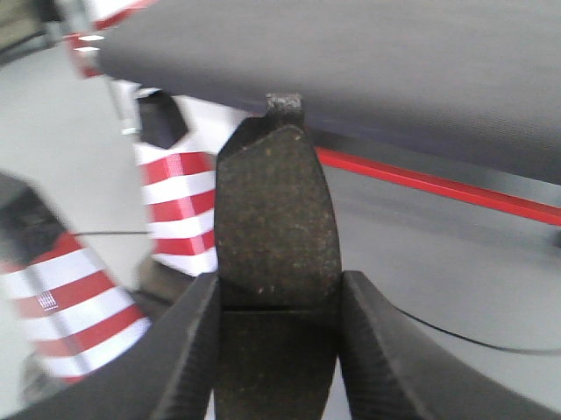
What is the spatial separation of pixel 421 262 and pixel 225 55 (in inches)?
36.45

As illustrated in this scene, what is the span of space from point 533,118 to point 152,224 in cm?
94.8

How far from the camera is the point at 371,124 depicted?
665 millimetres

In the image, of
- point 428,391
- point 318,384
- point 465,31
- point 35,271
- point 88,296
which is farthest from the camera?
point 88,296

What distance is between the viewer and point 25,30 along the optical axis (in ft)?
8.40

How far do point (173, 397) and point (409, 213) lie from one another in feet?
4.97

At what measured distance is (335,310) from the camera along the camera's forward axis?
0.12 meters

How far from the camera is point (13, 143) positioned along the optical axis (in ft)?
6.49

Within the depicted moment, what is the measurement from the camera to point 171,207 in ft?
3.73

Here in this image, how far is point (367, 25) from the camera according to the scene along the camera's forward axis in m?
0.76

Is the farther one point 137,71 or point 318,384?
point 137,71

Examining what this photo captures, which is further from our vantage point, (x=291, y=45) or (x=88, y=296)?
(x=88, y=296)

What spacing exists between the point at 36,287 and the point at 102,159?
1.13 m

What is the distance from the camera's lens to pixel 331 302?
11.6cm

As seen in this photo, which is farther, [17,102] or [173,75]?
[17,102]

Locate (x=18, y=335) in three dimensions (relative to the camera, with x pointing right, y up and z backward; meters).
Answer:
(-0.745, -0.399, -1.233)

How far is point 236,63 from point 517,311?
1044mm

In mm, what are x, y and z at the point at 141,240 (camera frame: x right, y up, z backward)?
(-479, -154, -1490)

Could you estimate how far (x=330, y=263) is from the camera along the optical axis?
0.386 ft

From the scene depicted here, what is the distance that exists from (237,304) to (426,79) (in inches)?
23.40

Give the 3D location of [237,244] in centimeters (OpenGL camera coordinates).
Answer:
(-1.2, -1.4, -11.9)

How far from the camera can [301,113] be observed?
0.13m

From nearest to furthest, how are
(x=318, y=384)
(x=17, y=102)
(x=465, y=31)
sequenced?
1. (x=318, y=384)
2. (x=465, y=31)
3. (x=17, y=102)
